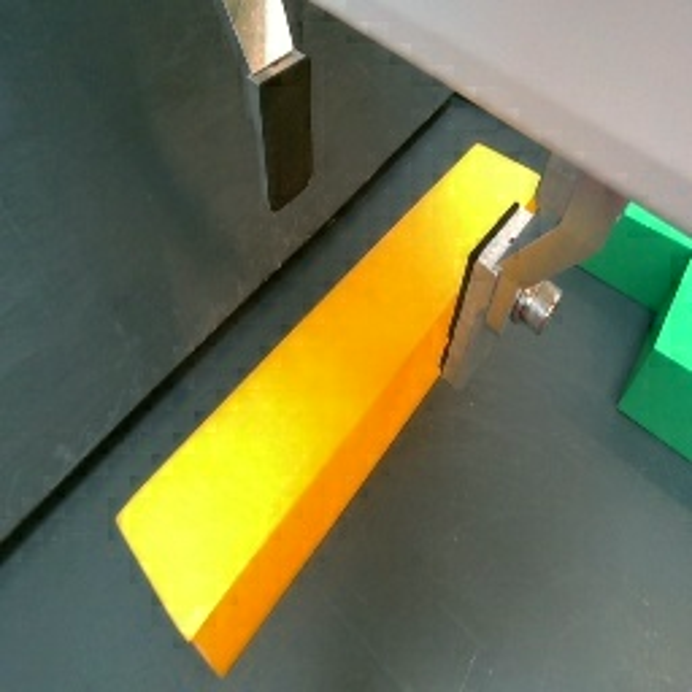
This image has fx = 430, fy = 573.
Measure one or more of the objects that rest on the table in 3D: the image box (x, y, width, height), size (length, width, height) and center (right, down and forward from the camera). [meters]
1. yellow block: [119, 146, 419, 530]; [0.193, 0.038, 0.037]; [0.013, 0.003, 0.169] m

